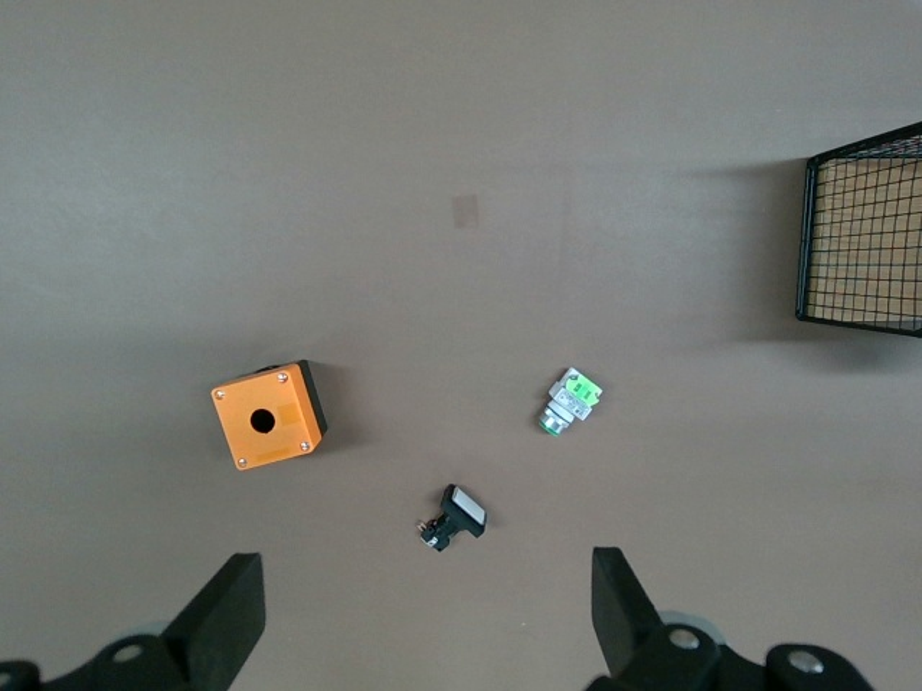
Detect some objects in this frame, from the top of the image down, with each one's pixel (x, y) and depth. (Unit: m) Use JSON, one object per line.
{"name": "black wire basket", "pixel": [860, 268], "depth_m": 0.542}
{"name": "white green electrical component", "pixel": [575, 395], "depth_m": 0.529}
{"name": "orange box", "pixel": [271, 415], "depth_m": 0.496}
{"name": "black switch component", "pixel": [460, 511], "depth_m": 0.537}

